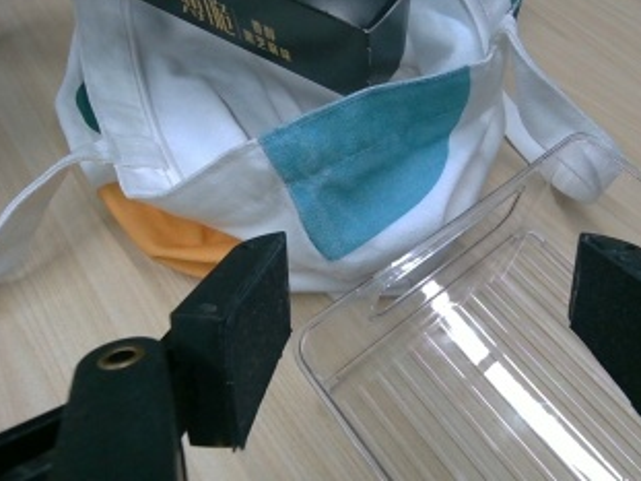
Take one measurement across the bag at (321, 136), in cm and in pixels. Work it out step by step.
Real size ≈ 29.2 cm
Opposite edges: (67, 139), (605, 134)
Size in pixels = sqrt((605 - 67)^2 + (139 - 134)^2) = 538 px
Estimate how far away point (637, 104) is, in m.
0.329
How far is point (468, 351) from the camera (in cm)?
22.1
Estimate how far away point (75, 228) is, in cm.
24.4
